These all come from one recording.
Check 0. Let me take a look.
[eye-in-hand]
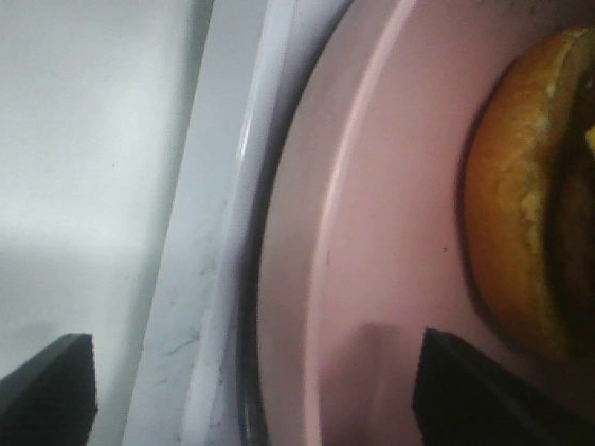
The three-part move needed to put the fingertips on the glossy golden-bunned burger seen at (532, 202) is 3.1 in to the right, 1.0 in up and 1.7 in forward.
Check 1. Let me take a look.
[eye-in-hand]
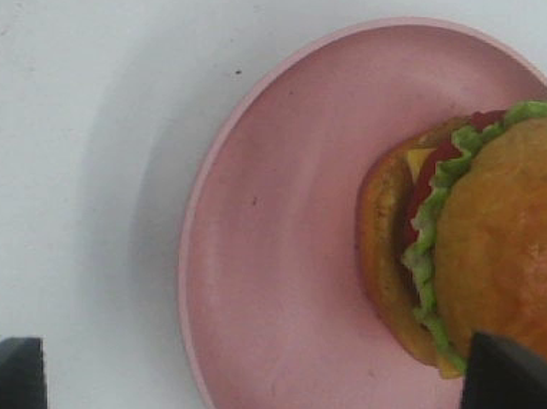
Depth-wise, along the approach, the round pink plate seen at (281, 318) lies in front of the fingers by 6.1 in.
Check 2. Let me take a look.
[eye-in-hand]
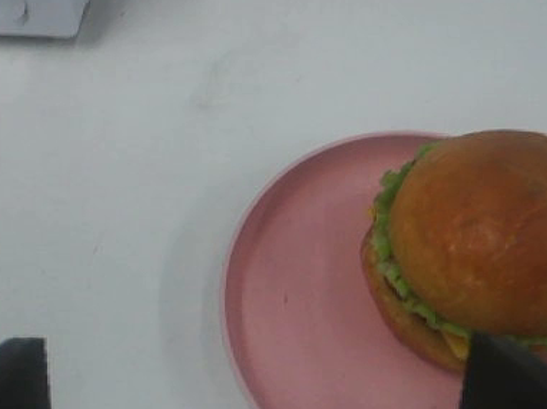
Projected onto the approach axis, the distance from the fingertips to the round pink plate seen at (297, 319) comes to 9.3 in.
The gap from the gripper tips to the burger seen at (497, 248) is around 8.3 in.
